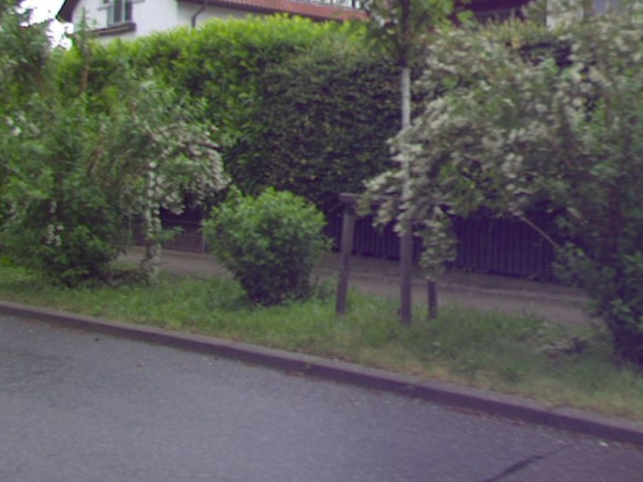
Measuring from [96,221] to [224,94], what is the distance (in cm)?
339

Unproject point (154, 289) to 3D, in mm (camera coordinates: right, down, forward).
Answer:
(-1795, 502, 11289)

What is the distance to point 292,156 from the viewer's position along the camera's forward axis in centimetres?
1239

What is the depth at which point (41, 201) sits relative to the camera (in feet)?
33.0

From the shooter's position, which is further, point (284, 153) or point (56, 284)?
point (284, 153)

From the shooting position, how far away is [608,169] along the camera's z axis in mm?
5571

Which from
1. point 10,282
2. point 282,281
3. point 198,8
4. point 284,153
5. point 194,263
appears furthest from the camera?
point 198,8

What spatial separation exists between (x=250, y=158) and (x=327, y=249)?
13.9 ft

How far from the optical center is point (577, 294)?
30.8 feet

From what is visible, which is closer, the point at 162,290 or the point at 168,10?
the point at 162,290

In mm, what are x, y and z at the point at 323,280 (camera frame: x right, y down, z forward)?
(43, 348, 9233)

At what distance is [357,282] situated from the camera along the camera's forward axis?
1120 centimetres

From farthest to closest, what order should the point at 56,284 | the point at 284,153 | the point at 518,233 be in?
the point at 284,153 → the point at 56,284 → the point at 518,233

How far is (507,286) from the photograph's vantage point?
33.4 ft

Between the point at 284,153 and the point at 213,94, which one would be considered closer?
the point at 284,153

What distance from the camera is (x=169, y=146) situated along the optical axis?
32.9 feet

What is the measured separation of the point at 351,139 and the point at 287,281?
9.58 feet

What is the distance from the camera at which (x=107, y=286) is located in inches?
444

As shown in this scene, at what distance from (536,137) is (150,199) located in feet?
20.7

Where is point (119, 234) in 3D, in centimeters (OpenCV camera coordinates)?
(-218, -9, 1129)

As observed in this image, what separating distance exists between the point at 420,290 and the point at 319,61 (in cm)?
340

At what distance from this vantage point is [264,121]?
1310 centimetres

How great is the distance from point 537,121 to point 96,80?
12383 millimetres
